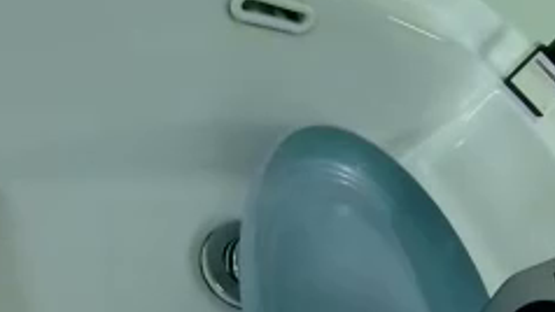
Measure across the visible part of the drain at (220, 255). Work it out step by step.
Real size ≈ 5.0 cm
Edges: (220, 224), (220, 299)
Apparent size = 299 - 224 = 75 px
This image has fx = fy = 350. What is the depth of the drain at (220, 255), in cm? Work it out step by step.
Depth = focal length · real size / apparent size = 350 · 5.0 / 75 = 23.3 cm
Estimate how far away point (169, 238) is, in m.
0.215
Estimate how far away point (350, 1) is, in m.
0.202
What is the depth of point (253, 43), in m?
0.191
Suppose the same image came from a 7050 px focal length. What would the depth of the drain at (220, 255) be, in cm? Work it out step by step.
Depth = focal length · real size / apparent size = 7050 · 5.0 / 75 = 470.0 cm
